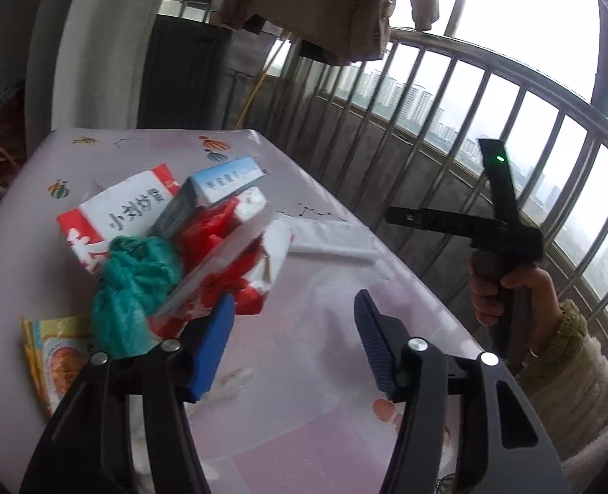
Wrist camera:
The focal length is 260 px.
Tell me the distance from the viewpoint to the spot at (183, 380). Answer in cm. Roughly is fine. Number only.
6
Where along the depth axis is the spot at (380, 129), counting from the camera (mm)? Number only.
998
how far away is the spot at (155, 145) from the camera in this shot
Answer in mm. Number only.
416
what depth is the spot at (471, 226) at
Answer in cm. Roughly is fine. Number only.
19
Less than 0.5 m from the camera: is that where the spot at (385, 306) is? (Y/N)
Y
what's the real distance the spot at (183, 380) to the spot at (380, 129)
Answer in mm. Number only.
1146
